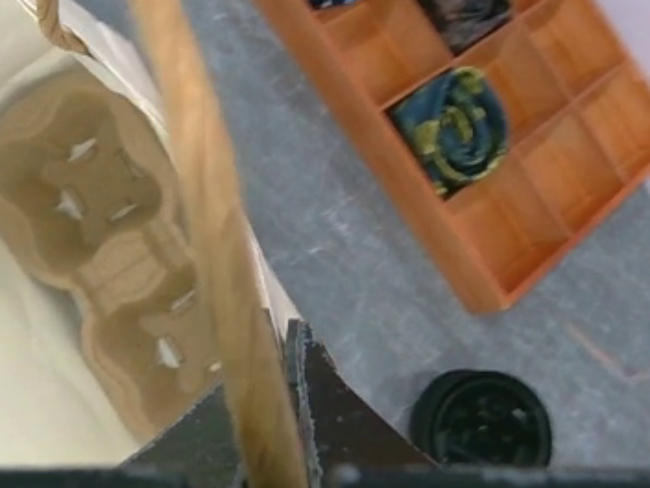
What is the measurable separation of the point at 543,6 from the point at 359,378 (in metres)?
0.361

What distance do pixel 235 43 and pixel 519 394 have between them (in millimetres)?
329

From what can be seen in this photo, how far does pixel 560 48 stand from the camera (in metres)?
0.669

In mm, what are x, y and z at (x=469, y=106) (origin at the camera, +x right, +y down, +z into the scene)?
(109, -104, 550)

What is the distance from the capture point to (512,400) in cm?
51.2

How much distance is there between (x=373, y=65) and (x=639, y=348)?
0.341 m

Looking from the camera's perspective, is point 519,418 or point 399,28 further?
point 399,28

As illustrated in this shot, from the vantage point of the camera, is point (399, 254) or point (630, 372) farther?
point (630, 372)

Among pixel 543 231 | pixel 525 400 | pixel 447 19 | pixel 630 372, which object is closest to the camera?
pixel 525 400

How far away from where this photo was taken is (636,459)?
24.50 inches

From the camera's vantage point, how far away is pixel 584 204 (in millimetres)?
631

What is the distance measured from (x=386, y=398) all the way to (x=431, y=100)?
222 millimetres

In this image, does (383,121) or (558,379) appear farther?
(558,379)

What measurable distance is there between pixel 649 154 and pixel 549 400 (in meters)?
0.236

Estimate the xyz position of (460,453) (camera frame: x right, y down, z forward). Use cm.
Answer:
(9.4, 14.5, 50.6)

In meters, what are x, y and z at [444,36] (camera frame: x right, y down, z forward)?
(0.093, -0.162, 0.565)

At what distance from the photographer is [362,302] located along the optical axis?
545mm

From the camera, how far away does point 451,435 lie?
1.659 ft

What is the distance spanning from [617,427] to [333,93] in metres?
0.368

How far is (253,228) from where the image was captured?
521 mm

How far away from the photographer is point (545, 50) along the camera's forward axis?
26.00 inches

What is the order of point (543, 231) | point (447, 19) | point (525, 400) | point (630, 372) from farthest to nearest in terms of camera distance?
point (630, 372)
point (543, 231)
point (447, 19)
point (525, 400)

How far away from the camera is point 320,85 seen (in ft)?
1.815
